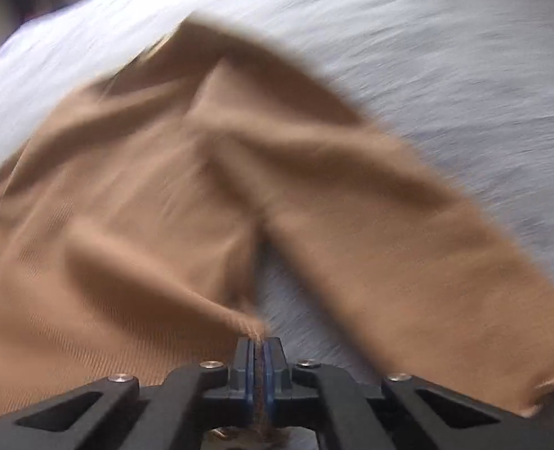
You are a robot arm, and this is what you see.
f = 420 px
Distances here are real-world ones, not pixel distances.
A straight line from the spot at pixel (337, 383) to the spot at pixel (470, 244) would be 13.1 centimetres long.
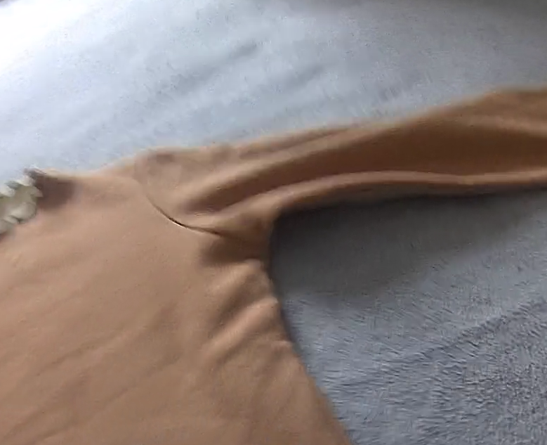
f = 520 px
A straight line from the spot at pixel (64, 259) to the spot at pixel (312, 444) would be 22.5 centimetres long.
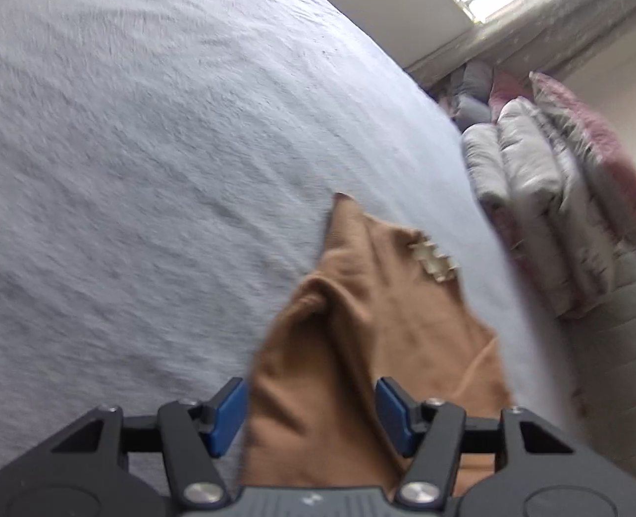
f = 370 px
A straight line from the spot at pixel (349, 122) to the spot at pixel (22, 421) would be 49.0 centimetres long.
